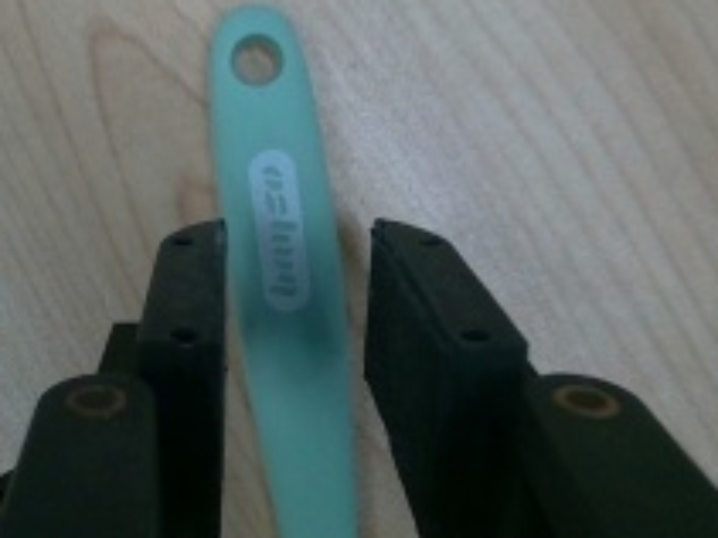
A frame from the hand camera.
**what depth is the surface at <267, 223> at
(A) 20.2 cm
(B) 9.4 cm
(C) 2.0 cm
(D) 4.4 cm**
B

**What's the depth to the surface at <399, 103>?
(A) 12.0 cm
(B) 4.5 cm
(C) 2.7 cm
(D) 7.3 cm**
A

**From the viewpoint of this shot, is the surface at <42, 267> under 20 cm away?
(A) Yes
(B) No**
A

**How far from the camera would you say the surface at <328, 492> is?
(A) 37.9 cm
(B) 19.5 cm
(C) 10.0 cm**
C

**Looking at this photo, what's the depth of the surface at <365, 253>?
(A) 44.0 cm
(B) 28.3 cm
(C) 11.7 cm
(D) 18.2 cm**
C

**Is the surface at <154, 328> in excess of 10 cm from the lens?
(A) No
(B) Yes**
A

